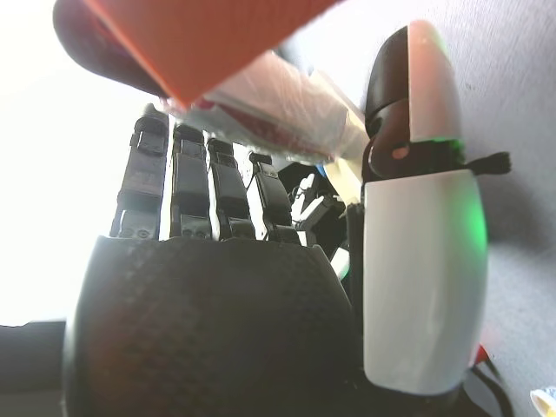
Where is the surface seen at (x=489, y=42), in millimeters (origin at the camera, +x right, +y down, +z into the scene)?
(82, -76, 113)

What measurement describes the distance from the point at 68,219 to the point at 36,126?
18.9 centimetres

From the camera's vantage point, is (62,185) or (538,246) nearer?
(538,246)

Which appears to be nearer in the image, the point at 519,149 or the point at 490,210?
the point at 519,149

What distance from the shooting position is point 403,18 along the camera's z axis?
0.503ft

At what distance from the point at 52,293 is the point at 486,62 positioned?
86.3 centimetres

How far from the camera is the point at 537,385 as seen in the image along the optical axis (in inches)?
9.72

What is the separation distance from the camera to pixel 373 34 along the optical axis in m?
0.189

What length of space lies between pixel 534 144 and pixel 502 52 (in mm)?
40

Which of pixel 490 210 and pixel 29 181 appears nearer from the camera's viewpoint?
pixel 490 210

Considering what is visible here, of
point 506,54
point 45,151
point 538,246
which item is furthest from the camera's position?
point 45,151

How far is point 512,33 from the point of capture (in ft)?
0.337

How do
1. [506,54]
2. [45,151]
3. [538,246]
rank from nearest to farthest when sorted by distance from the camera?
[506,54] → [538,246] → [45,151]

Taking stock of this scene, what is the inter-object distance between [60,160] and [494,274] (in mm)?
687

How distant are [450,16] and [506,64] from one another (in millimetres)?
36

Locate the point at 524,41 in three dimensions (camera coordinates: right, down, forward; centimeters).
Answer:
(8.6, -6.8, 10.0)

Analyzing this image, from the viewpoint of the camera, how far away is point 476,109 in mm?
139

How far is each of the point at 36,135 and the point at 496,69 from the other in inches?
26.16

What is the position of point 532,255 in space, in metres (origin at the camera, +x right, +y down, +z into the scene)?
(0.139, 0.015, 0.159)

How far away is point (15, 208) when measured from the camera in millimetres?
540

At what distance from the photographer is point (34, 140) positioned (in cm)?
50.2

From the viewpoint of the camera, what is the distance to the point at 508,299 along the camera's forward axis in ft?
0.703

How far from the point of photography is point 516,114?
119mm
